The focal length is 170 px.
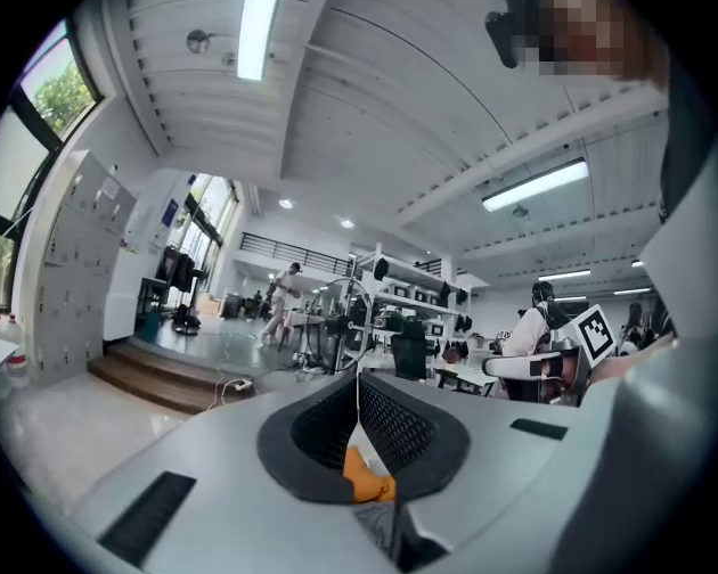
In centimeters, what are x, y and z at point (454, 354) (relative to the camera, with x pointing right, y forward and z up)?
(121.4, 195.6, -86.7)

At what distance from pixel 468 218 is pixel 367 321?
2.33 m

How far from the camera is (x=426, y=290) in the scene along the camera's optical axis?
2424 millimetres

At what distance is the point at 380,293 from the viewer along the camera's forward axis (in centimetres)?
189.4

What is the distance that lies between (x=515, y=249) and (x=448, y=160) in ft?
7.62

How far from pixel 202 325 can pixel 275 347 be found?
6.142 ft

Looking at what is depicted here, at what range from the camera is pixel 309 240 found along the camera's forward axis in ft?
24.49

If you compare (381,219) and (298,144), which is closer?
(298,144)

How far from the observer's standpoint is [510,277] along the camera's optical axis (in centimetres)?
404.7

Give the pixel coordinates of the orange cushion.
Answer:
(367, 478)

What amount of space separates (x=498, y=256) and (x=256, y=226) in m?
8.64

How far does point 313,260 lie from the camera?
290.23 inches

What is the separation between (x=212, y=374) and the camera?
142.5cm

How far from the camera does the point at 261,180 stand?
192.2 cm

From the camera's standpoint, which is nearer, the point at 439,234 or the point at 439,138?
the point at 439,138

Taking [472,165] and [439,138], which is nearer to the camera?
[439,138]

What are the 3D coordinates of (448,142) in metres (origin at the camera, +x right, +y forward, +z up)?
(0.884, 1.290, 1.425)

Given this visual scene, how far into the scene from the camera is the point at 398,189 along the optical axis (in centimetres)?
217.6
